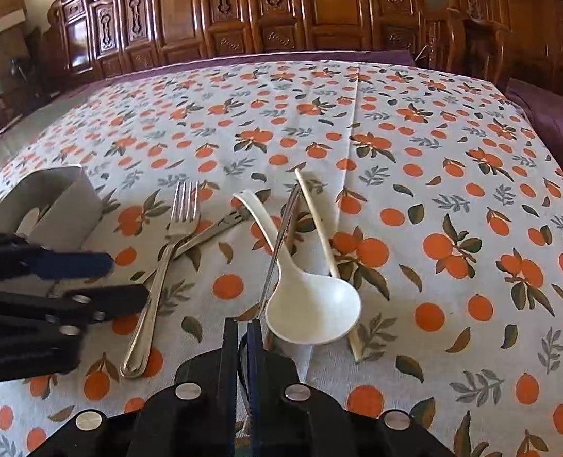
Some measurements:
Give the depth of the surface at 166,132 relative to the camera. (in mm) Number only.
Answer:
421
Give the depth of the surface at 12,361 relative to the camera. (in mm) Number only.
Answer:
77
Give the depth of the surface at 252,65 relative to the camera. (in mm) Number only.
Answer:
640
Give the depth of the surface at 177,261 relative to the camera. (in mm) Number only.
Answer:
239
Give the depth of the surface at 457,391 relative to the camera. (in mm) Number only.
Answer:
146
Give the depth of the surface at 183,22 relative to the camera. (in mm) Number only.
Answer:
1197
